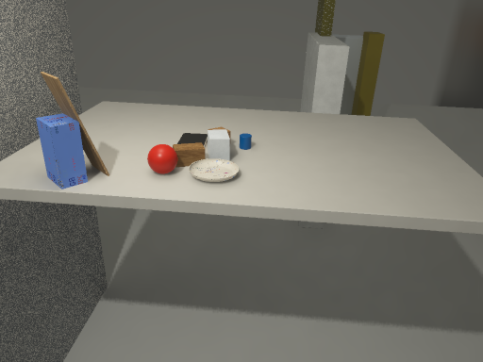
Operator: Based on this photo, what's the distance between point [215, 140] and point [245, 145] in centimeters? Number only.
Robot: 12.4
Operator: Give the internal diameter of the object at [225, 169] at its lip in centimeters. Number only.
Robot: 11.1
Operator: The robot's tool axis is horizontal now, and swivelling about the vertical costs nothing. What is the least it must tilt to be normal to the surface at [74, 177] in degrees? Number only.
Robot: 0
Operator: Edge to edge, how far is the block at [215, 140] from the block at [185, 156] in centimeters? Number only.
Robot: 1.4
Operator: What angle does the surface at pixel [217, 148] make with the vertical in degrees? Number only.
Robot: 0
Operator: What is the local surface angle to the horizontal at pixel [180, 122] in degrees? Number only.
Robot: 0
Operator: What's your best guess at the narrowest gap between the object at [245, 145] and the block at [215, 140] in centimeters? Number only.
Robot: 4.3
